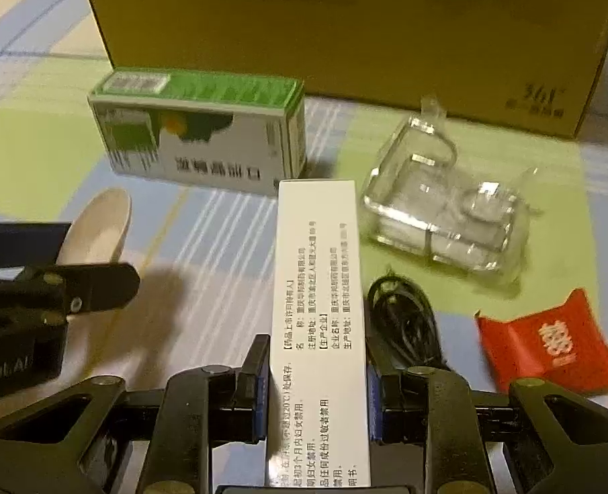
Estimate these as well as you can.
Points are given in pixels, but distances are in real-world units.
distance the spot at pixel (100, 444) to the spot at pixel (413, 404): 6.0 centimetres
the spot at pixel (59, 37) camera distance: 40.8 centimetres
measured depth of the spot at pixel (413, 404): 9.8 centimetres
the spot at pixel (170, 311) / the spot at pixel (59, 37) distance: 33.5 centimetres
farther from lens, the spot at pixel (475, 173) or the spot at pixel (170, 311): the spot at pixel (475, 173)
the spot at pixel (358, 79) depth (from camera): 29.8 centimetres
